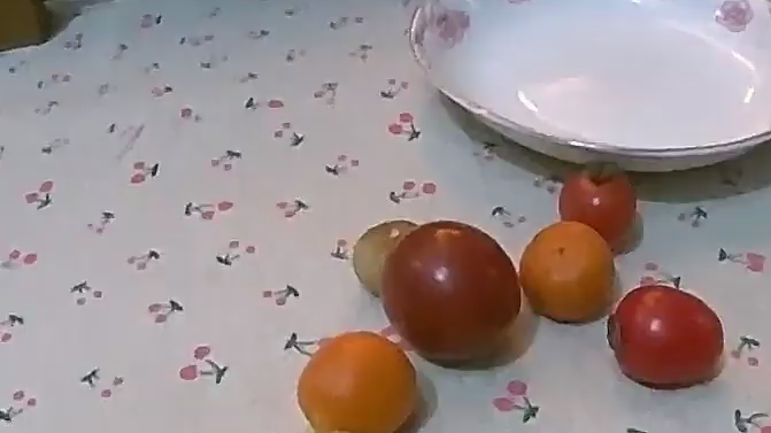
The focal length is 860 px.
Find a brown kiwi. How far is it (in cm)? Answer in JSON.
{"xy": [380, 254], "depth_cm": 27.4}
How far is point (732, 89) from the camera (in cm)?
34.4
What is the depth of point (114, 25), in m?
0.451
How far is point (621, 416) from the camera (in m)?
0.242
